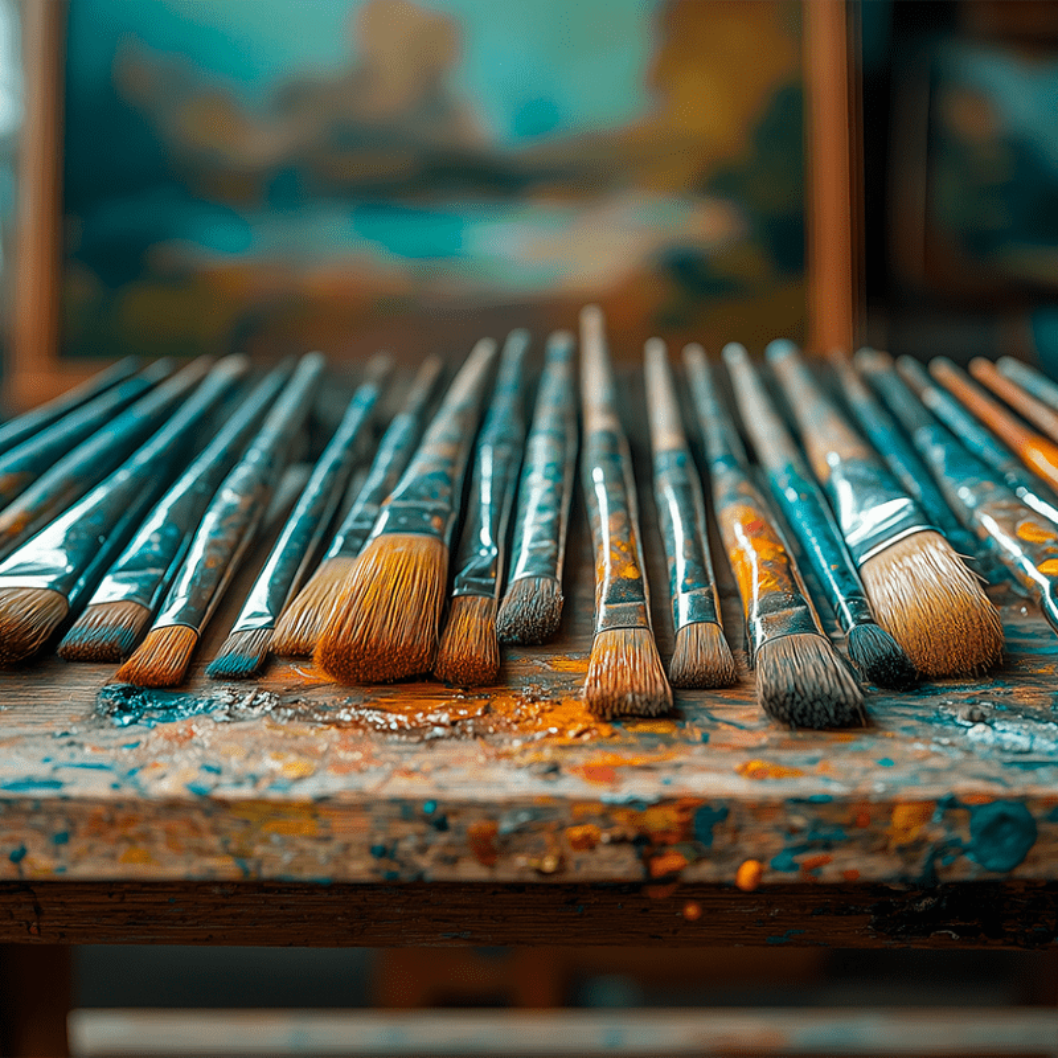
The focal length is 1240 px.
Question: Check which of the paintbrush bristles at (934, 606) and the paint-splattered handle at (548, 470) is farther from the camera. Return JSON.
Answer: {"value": "paint-splattered handle"}

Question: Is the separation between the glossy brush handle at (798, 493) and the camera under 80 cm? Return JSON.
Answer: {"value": true}

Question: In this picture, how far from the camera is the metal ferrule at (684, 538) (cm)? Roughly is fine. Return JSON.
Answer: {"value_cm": 31}

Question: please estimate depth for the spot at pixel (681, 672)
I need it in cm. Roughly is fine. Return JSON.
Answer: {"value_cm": 27}

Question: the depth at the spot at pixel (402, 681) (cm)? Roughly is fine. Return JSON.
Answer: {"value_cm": 27}

